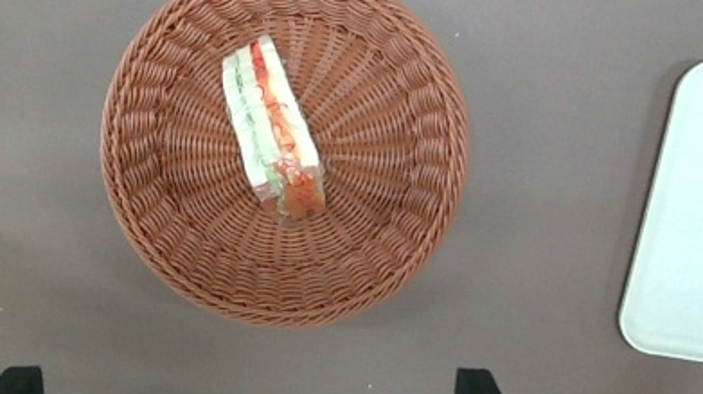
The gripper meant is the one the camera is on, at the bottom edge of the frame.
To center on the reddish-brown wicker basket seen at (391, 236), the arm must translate right.
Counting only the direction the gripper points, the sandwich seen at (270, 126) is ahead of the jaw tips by 35 centimeters.
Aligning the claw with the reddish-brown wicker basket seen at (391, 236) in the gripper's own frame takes 9 centimeters to the right and 9 centimeters down.
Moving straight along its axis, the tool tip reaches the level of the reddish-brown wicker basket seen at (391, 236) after 42 centimeters.
